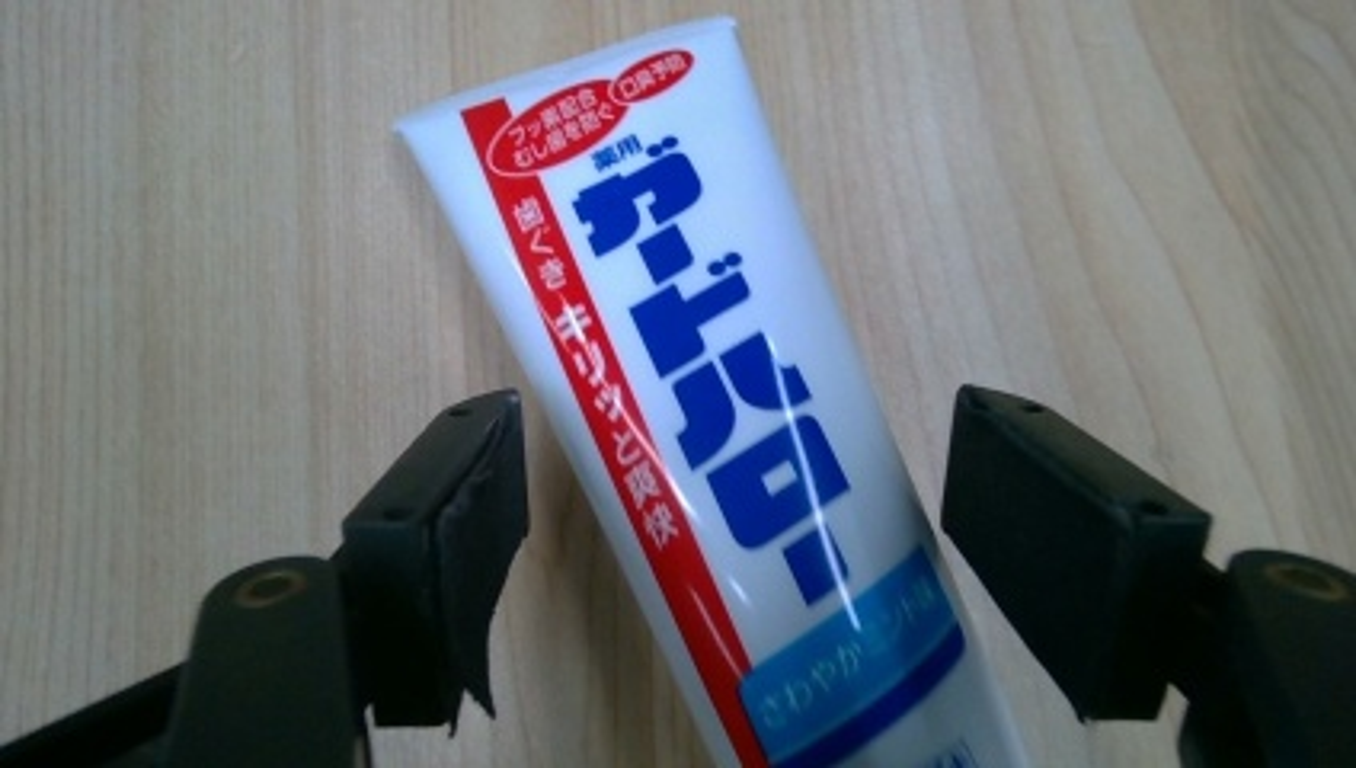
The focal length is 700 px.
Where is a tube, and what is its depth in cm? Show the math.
Pixel: (705, 398)
Endpoints: (585, 489), (865, 379)
Span in pixels = √((865 − 585)² + (489 − 379)²) = 301 px
True span ≈ 4.3 cm
Distance = focal length × true span / span in pixels = 700 × 4.3 / 301 = 10.0 cm
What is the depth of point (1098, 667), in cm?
6.8
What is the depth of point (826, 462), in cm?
9.4
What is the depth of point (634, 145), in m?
0.110
